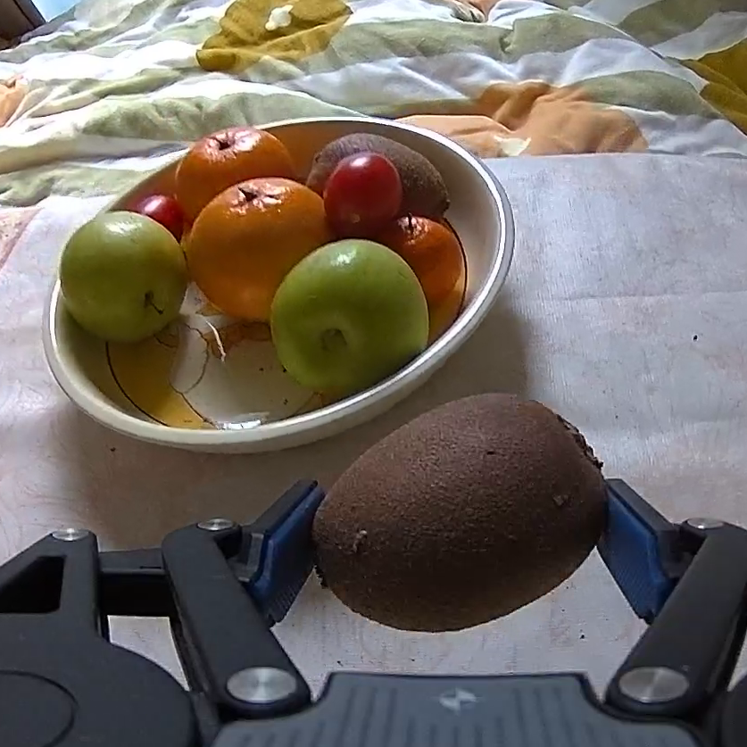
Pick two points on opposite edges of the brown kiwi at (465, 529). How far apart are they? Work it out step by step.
Real span ≈ 4.1 cm
Opposite edges: (403, 425), (514, 611)
Span in the image = √((514 − 403)² + (611 − 425)²) = 217 px
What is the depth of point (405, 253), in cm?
24.4
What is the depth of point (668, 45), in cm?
86.3
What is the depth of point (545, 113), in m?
0.693
